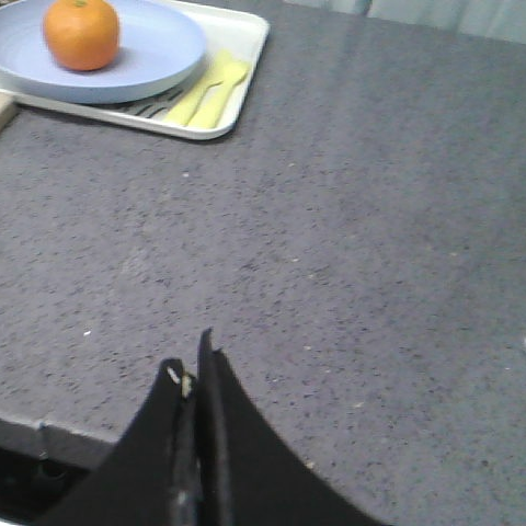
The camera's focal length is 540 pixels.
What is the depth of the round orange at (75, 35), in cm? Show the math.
Actual size ≈ 6.8 cm
Opposite edges: (44, 35), (118, 35)
Size in pixels = 118 - 44 = 74 px
Distance = focal length * actual size / size in pixels = 540 * 6.8 / 74 = 49.6 cm
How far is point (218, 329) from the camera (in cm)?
33.6
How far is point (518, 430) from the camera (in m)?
0.303
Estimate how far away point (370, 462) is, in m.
0.283
